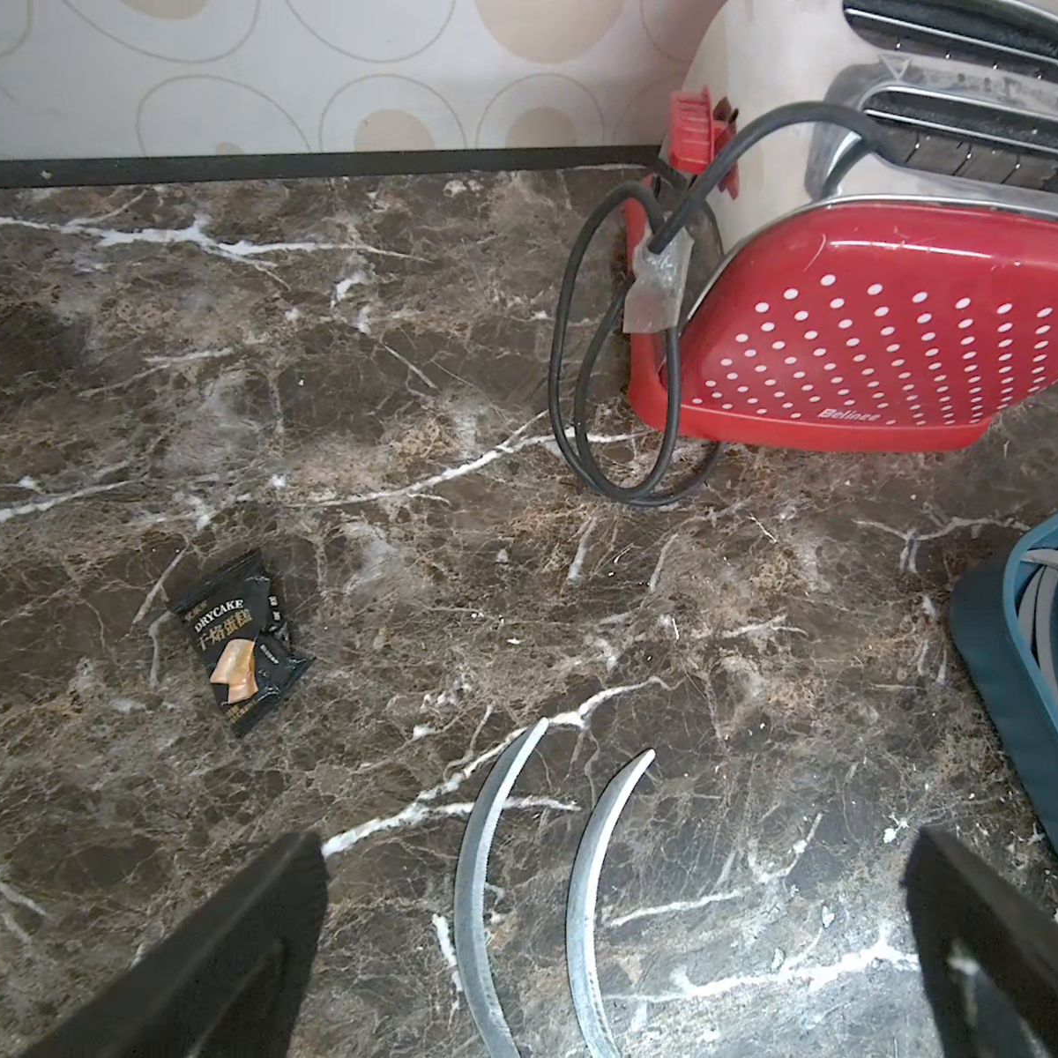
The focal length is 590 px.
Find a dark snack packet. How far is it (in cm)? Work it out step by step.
Position in the image: (228, 611)
Edge pixels: (211, 574), (276, 702)
Size in pixels = sqrt((276 - 211)^2 + (702 - 574)^2) = 144 px
Physical size ≈ 7.6 cm
Depth = focal length * physical size / size in pixels = 590 * 7.6 / 144 = 31.1 cm
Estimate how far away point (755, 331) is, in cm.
30.4
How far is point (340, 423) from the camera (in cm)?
37.2
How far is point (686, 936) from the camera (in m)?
0.34
